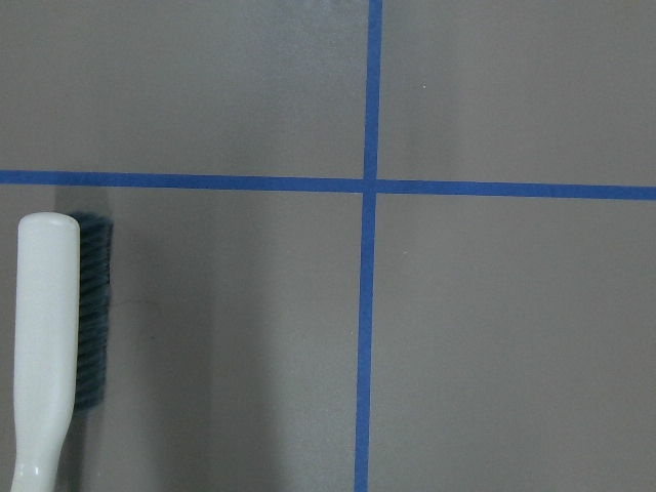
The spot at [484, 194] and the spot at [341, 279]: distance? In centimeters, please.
12.3 cm.
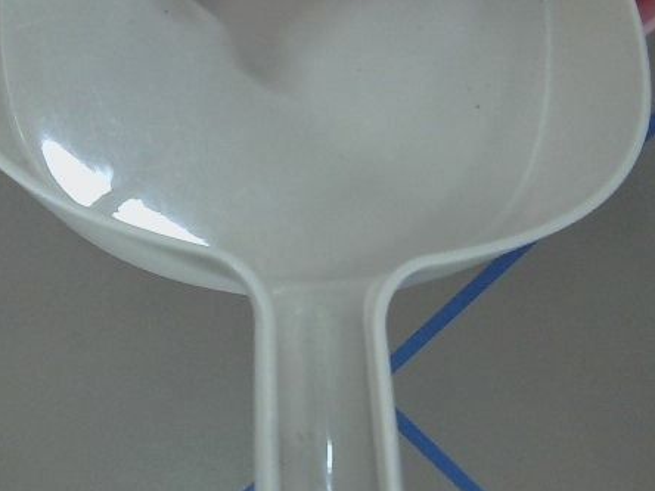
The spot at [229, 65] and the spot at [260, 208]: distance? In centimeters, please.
5.4 cm.
